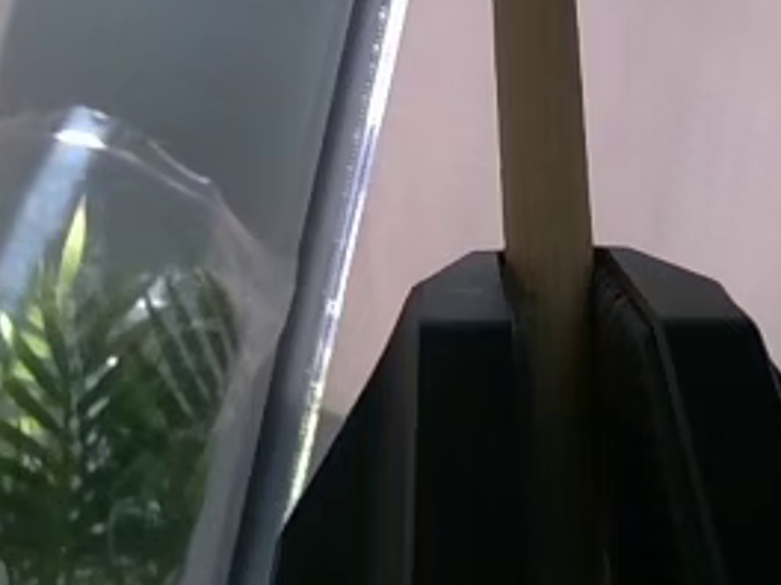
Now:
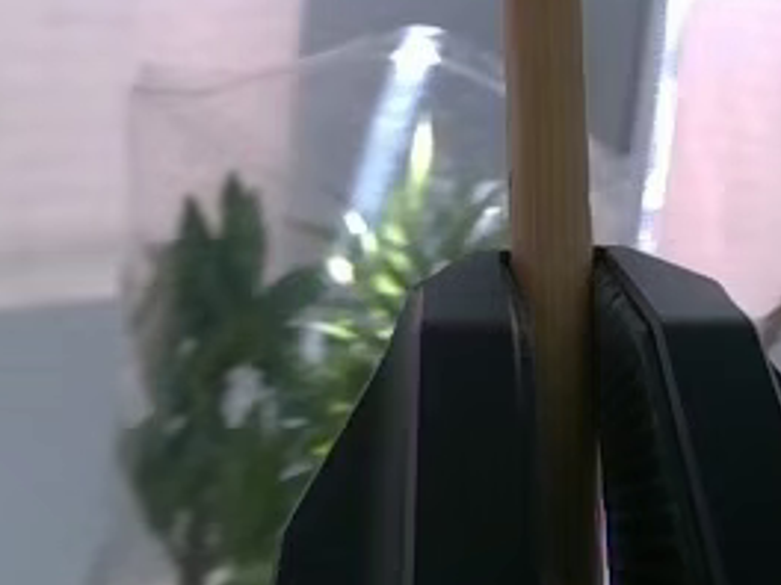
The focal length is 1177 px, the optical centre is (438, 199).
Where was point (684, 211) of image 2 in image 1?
[359, 318]
